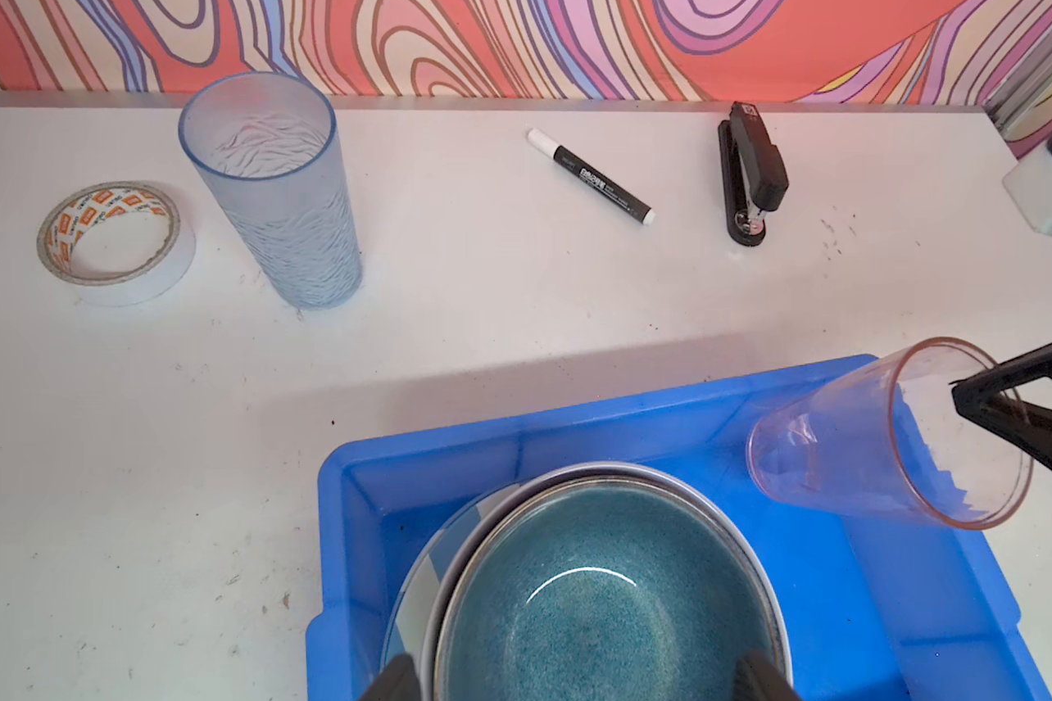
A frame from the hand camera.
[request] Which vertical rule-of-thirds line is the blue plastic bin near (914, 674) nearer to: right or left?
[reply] right
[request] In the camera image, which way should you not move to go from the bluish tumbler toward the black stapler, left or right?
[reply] left
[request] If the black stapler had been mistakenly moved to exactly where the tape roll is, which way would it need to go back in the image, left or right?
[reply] right
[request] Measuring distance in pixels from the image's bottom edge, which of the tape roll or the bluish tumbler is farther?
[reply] the bluish tumbler
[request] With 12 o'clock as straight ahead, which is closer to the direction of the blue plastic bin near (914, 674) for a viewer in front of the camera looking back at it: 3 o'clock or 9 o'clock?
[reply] 9 o'clock
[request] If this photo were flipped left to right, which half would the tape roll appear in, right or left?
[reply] right
